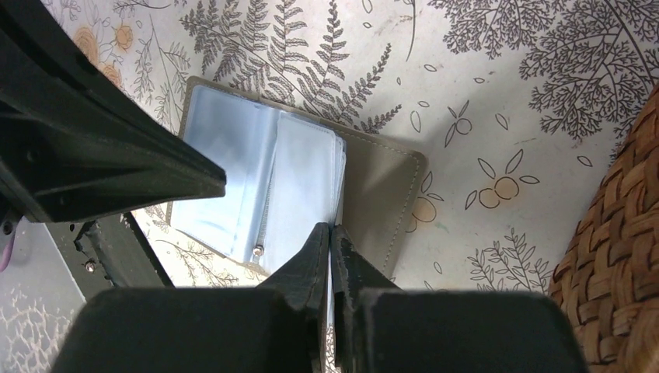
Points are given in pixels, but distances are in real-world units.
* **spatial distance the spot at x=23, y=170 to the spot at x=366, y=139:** 5.7 inches
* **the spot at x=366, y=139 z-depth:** 6.5 inches
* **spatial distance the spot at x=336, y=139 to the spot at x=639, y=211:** 4.6 inches
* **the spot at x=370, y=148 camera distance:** 6.5 inches
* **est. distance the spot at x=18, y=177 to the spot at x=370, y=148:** 5.8 inches
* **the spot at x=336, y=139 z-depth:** 6.6 inches
